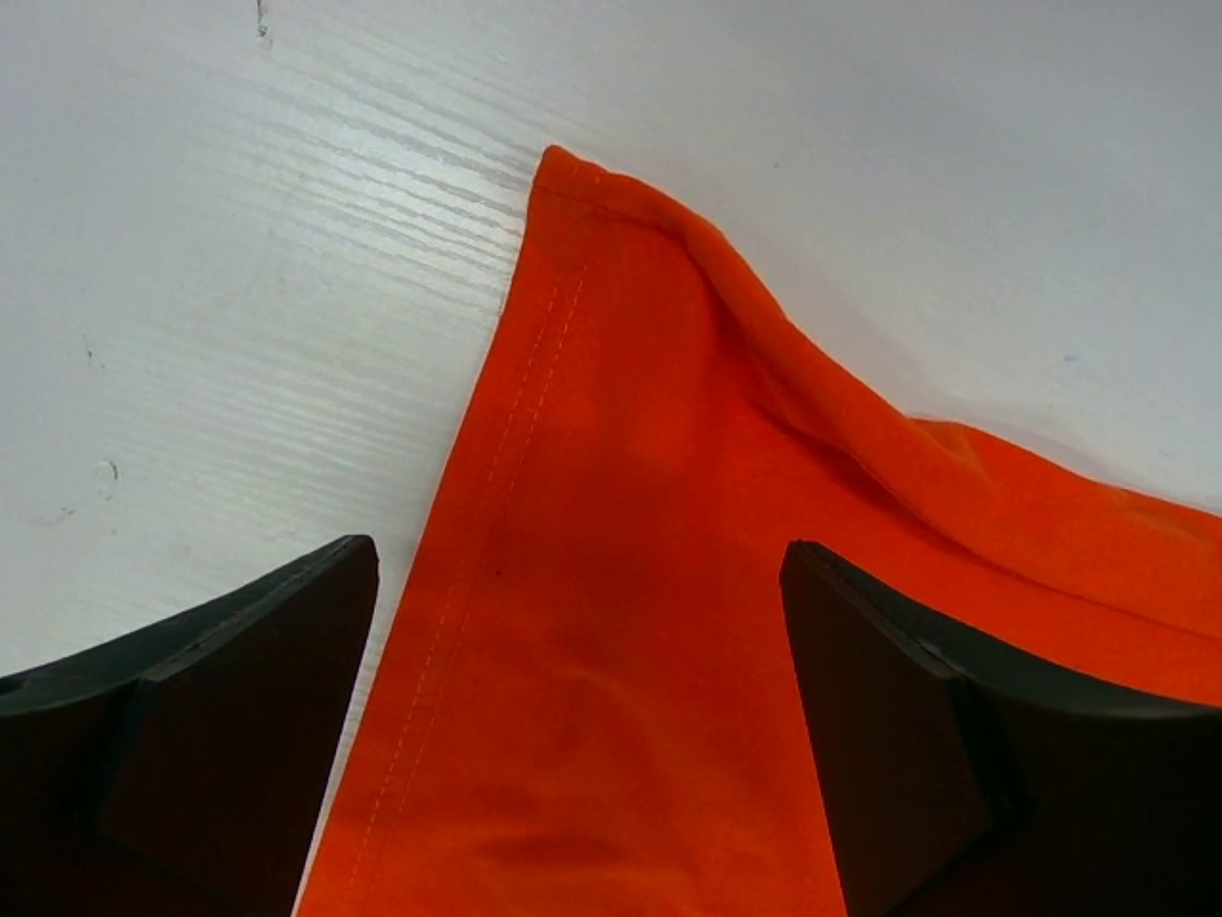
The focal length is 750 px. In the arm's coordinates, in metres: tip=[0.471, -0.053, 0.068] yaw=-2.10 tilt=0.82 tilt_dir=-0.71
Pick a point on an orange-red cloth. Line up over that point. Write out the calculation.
Orange-red cloth: at (583, 740)
Where the gripper would land: (549, 522)
Gap right in the picture: about 0.009 m
Gap up in the picture: about -0.061 m
Picture right, in the arm's axes = (cos(yaw), sin(yaw)) = (cos(-2.10), sin(-2.10)) = (-0.505, -0.863)
Picture up, in the arm's axes = (-sin(yaw), cos(yaw)) = (0.863, -0.505)
Move = gap right * picture right + gap up * picture up = 0.009 * (-0.505, -0.863) + (-0.061) * (0.863, -0.505) = (-0.057, 0.023) m
Goal = tip + move = (0.471, -0.053) + (-0.057, 0.023) = (0.414, -0.030) m
Distance to move = sqrt((-0.057)^2 + 0.023^2) = 0.061 m
Lined up before the move (within 0.02 m)? 0.061 >= 0.02, so no
